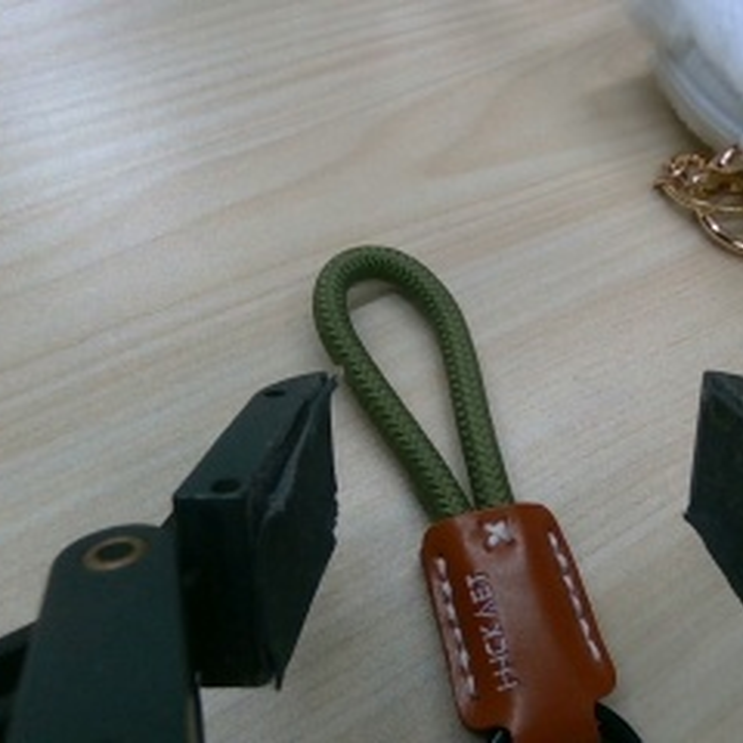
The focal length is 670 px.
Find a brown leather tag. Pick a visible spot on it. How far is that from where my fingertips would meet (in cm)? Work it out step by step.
Where the fingertips would meet: pixel (518, 416), depth ≈ 11.4 cm
Brown leather tag: pixel (530, 670), depth ≈ 10.1 cm
Forward = object depth - fingertip depth = 10.1 - 11.4 = -1.3 cm
Right of the fingertips ≈ 0.1 cm
Down from the fingertips ≈ 3.8 cm
Total distance = √(forward² + right² + down²) = √((-1.3)² + 0.1² + 3.8²) = 4.0 cm
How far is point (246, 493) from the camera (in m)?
0.06
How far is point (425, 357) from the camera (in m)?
0.14
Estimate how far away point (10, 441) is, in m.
0.12
